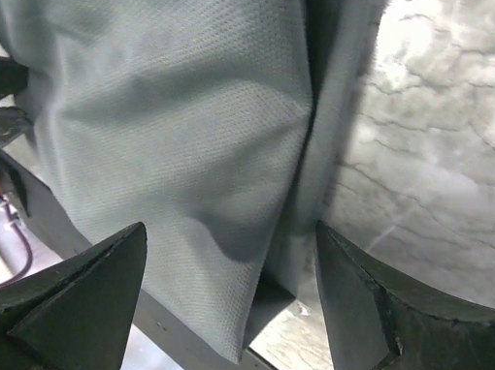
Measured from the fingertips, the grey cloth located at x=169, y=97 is 56mm away.
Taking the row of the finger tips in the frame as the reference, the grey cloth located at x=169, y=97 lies above it.
